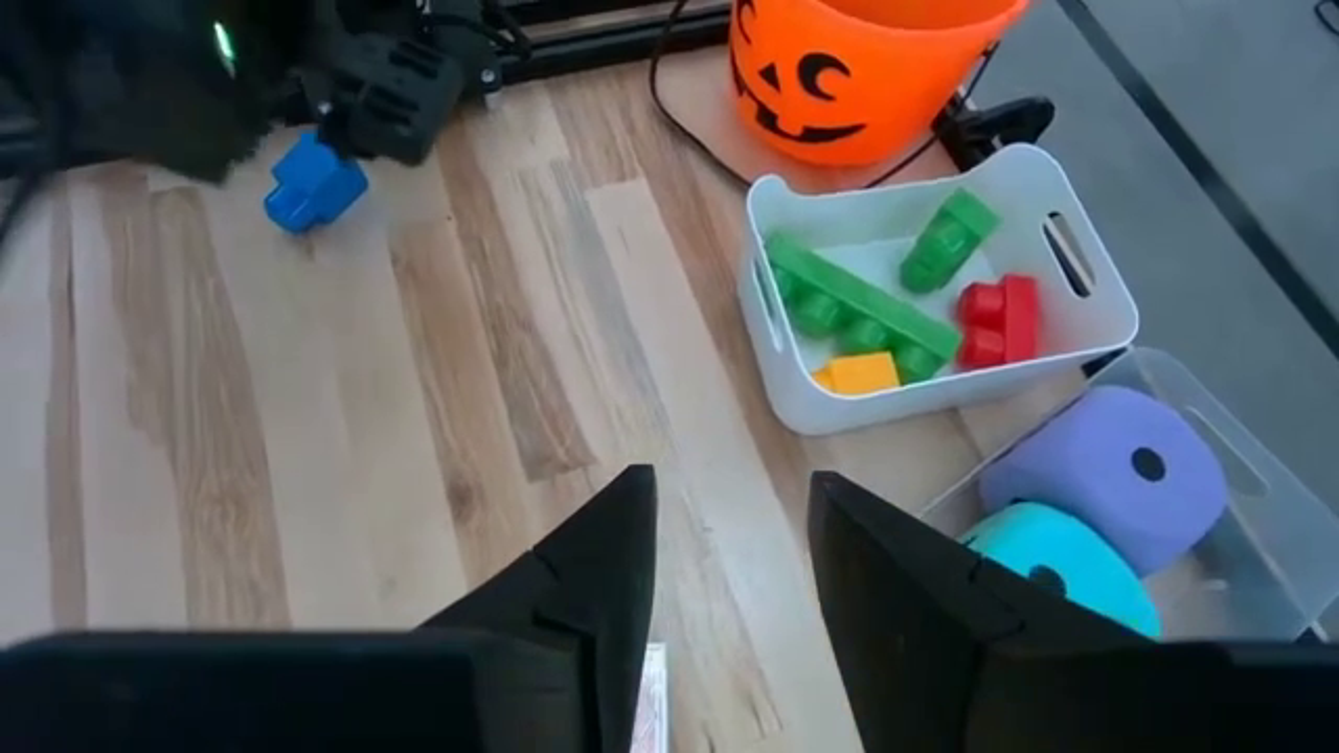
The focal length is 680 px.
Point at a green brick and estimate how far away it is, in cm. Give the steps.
Position in the image: (840, 306)
Opposite edges: (837, 341), (869, 282)
Size in pixels = √((869 − 837)² + (341 − 282)²) = 67 px
True size ≈ 4.0 cm
Depth = focal length × true size / size in pixels = 680 × 4.0 / 67 = 40.6 cm
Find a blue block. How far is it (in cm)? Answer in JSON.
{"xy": [323, 180], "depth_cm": 40.5}
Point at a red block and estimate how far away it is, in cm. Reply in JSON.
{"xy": [996, 306], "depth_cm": 41.5}
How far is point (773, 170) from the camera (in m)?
0.480
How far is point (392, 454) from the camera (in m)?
0.379
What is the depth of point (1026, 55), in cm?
185.8
